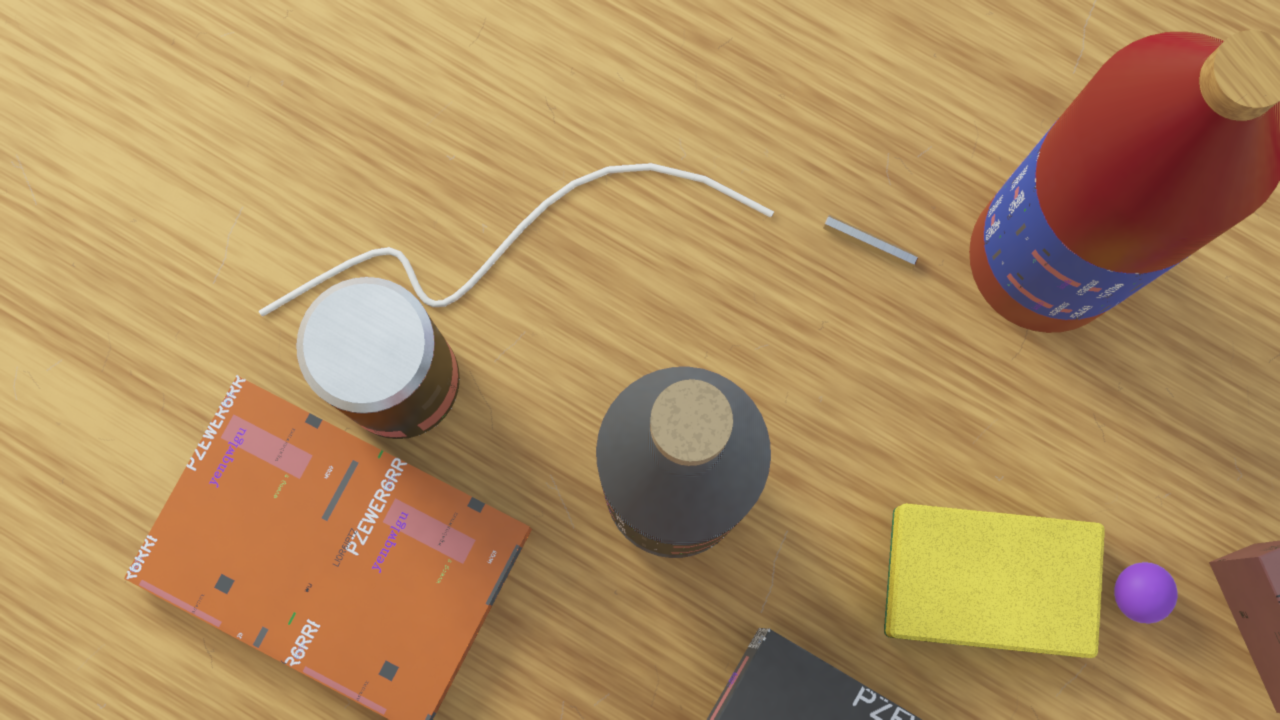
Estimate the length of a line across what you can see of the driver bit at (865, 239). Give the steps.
True size ~ 5.4 cm
Edge pixels: (826, 222), (915, 262)
Size in pixels = sqrt((915 - 826)**2 + (262 - 222)**2) = 98 px
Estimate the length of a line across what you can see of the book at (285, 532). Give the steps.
True size ~ 17.9 cm
Edge pixels: (180, 477), (477, 632)
Size in pixels = sqrt((477 - 180)**2 + (632 - 477)**2) = 335 px
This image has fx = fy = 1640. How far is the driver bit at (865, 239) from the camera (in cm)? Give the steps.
Distance from the camera = focal length * true size / size in pixels = 1640 * 5.4 / 98 = 90.4 cm
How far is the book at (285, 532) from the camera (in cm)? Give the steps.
Distance from the camera = focal length * true size / size in pixels = 1640 * 17.9 / 335 = 87.6 cm
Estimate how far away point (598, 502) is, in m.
0.89
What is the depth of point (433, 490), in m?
0.87
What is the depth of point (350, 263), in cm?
90.9
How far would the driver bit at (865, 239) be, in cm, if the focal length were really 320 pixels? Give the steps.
Distance from the camera = focal length * true size / size in pixels = 320 * 5.4 / 98 = 17.6 cm
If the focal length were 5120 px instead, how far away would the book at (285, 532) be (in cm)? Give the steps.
Distance from the camera = focal length * true size / size in pixels = 5120 * 17.9 / 335 = 273.6 cm
